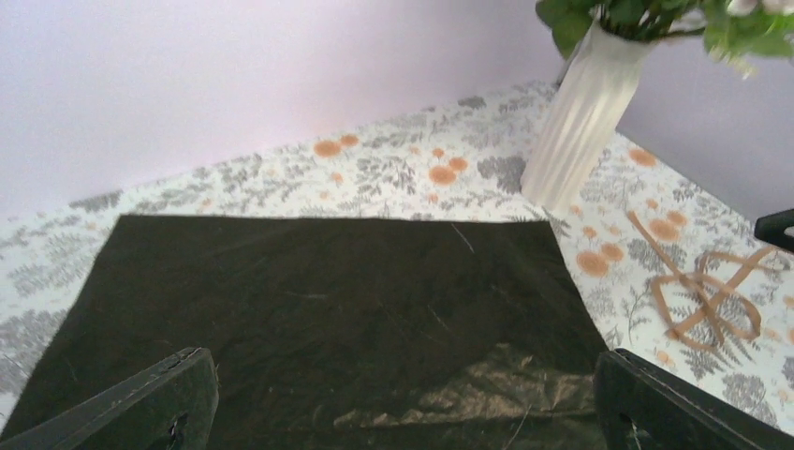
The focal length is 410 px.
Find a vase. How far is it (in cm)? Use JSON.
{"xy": [599, 84], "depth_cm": 44.0}
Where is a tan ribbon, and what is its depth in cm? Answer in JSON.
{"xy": [698, 278], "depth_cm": 51.7}
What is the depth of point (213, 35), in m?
0.462
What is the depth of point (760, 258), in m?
0.555
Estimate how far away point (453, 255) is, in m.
0.506
